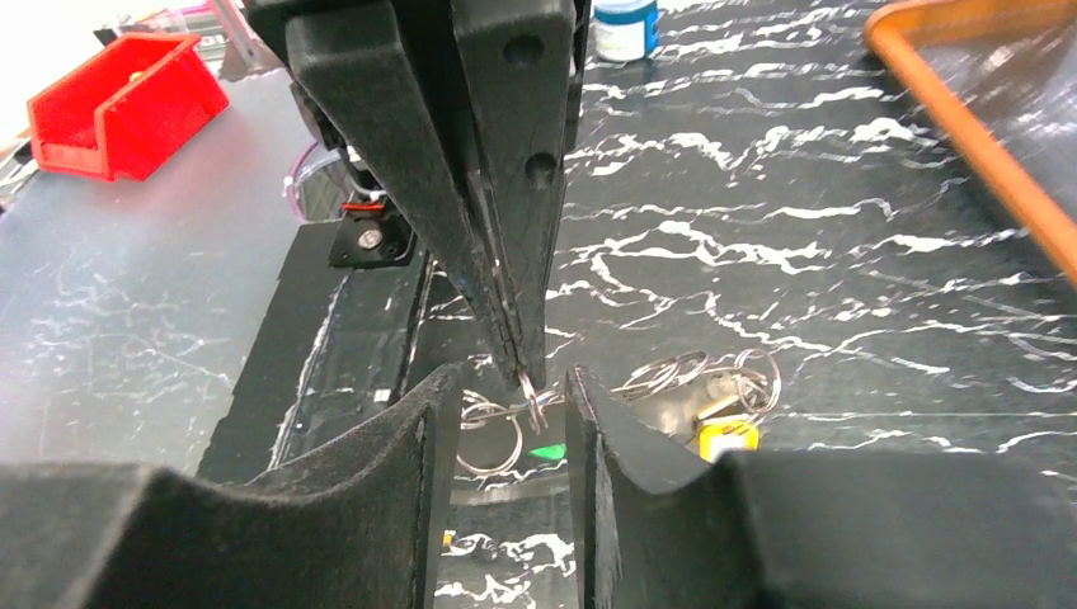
**Suppose another picture is butted against this photo's left edge. Is the yellow key tag at pixel column 727, row 434 nearer that shared border than the opposite edge?**
no

**If you kept only the pixel columns with index above width / 2, would the red bin at pixel column 113, row 119 still be visible?**
no

